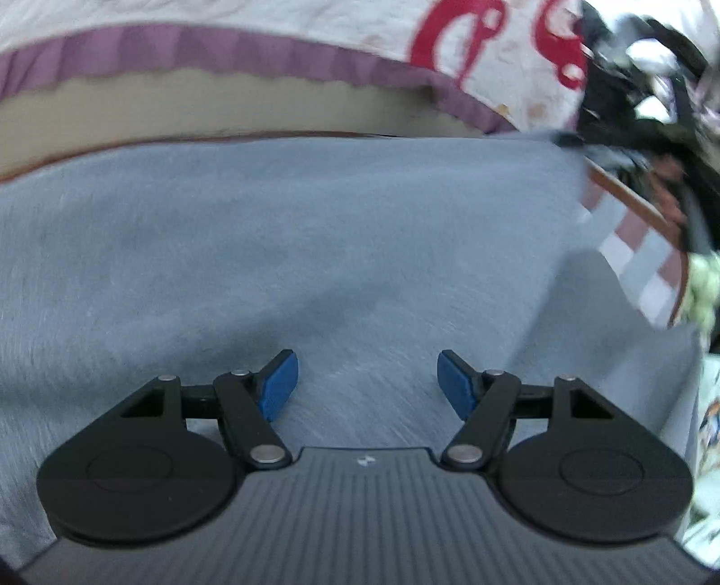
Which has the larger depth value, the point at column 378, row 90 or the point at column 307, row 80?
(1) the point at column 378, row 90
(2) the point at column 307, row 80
(1)
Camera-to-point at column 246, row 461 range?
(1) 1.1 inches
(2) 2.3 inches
(2)
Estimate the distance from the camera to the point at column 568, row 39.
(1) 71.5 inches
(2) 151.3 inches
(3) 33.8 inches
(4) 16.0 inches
(4)
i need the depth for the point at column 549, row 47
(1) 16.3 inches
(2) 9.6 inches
(1)
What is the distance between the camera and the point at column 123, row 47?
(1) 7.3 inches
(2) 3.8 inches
(1)
